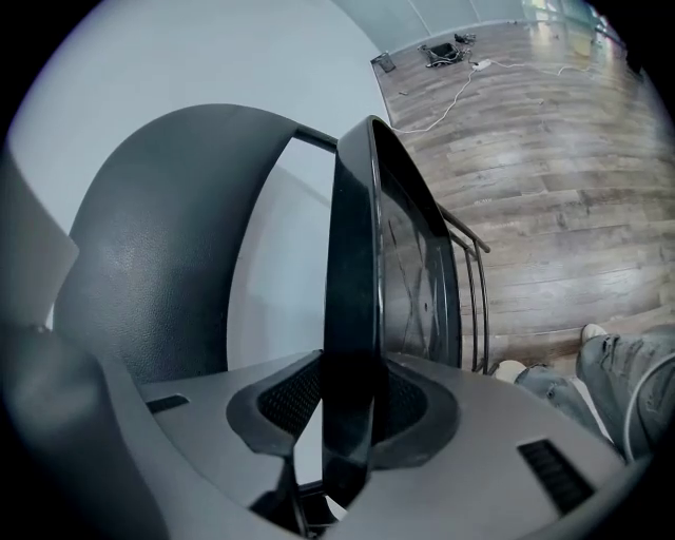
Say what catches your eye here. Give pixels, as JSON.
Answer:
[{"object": "upturned seat", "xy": [353, 265]}]

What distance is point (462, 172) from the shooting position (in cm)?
62.4

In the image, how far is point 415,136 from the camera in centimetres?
83.0

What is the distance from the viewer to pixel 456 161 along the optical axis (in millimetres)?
647
